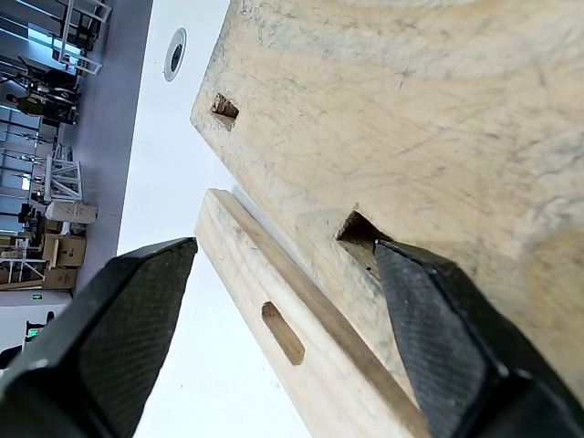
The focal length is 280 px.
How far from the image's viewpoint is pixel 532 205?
0.074 metres

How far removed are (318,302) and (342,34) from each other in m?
0.110

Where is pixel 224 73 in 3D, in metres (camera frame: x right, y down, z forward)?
(-0.044, -0.103, 0.179)

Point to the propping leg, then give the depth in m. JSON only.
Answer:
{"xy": [282, 310], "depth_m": 0.122}

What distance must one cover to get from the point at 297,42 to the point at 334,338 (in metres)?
0.132

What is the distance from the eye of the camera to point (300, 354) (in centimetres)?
12.1

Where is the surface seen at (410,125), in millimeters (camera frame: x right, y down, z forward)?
(40, -36, 93)

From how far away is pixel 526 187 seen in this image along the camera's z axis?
0.075 m

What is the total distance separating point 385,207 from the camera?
0.318ft

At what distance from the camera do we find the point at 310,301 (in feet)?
0.377

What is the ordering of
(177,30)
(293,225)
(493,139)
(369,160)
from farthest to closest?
(177,30)
(293,225)
(369,160)
(493,139)

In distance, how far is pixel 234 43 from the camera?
0.171m

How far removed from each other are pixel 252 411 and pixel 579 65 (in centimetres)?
19.4

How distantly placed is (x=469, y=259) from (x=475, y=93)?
50 mm

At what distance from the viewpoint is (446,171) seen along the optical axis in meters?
0.086

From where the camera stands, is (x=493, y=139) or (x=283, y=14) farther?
(x=283, y=14)

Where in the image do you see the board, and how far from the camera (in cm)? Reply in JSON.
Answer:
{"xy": [437, 118], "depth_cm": 8.8}

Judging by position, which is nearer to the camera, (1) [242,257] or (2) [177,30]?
(1) [242,257]

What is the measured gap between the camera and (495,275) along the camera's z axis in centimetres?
7.8
